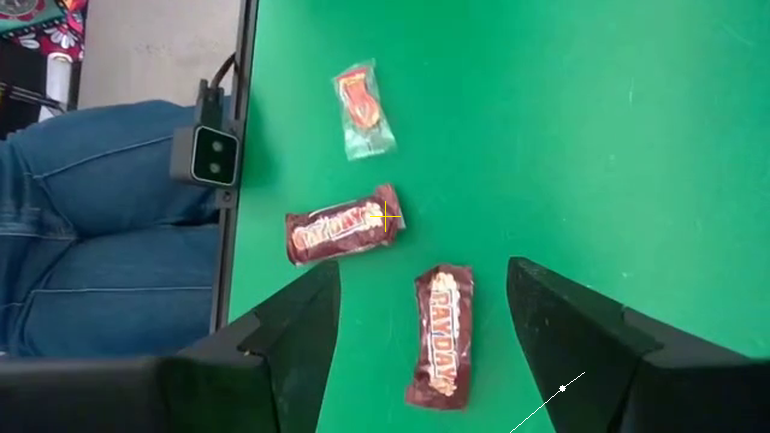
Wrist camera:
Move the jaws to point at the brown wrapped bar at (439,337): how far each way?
25 mm right and 103 mm down.
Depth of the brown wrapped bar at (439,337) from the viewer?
246 mm.
